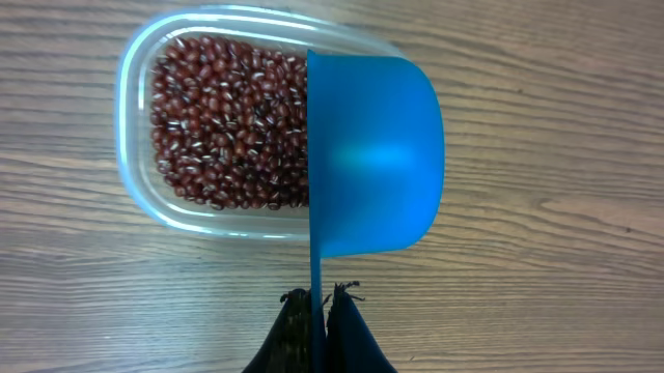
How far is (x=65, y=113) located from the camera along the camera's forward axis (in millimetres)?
220

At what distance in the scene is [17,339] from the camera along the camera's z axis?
250 millimetres

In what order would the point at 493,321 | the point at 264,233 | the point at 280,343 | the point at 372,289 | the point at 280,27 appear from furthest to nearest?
the point at 493,321 > the point at 372,289 > the point at 264,233 > the point at 280,27 > the point at 280,343

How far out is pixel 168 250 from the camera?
0.26 m

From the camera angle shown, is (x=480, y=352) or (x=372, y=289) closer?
(x=372, y=289)

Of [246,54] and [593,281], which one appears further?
[593,281]

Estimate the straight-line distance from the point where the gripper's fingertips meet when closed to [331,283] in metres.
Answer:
0.20

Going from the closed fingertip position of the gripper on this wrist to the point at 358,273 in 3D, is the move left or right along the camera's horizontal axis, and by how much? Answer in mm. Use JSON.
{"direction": "right", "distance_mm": 25}

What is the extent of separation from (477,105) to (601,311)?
276 millimetres

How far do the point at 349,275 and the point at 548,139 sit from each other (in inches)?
8.28

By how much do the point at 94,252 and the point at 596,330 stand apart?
0.49 meters

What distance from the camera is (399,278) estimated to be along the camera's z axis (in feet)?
0.98

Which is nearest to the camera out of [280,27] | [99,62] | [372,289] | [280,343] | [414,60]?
[280,343]

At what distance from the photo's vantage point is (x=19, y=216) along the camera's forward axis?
0.23 metres

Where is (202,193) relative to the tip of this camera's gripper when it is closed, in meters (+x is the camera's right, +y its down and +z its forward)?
(-0.071, -0.030, 0.095)

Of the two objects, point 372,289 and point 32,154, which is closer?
point 32,154

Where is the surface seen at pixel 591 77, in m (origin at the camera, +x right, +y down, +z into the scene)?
(0.225, -0.093, 0.286)

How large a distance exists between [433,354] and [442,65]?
268 millimetres

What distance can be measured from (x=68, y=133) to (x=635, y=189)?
1.588 ft

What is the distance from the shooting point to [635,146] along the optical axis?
0.31 meters

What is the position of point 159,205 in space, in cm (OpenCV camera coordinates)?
(-8.9, 1.1, 17.6)

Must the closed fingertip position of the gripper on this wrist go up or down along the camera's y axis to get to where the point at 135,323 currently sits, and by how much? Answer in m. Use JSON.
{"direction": "down", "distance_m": 0.075}

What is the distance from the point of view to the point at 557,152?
298 millimetres

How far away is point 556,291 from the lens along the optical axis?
0.34 m

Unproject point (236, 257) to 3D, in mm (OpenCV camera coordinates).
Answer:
(-74, 57, 266)

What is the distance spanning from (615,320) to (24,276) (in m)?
0.55

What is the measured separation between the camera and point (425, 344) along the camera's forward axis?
322 millimetres
